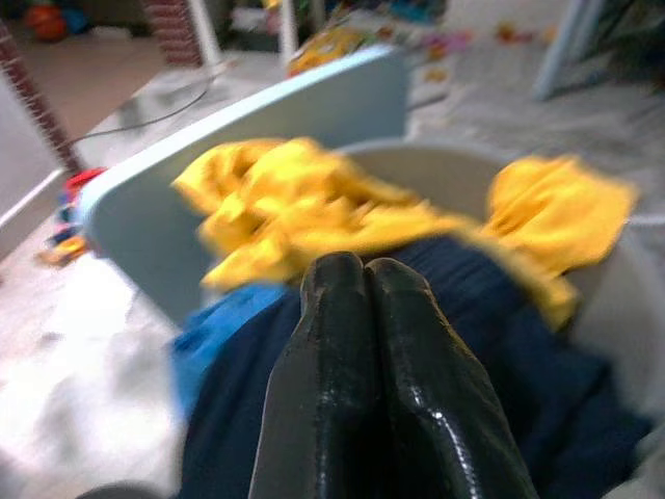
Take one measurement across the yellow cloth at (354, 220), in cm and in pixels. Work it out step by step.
Real size ≈ 32.4 cm
Endpoints: (188, 201), (608, 250)
Size in pixels = √((608 - 188)² + (250 - 201)²) = 423 px
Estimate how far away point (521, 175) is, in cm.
37.4
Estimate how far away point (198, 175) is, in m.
0.311
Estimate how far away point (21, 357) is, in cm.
92.9
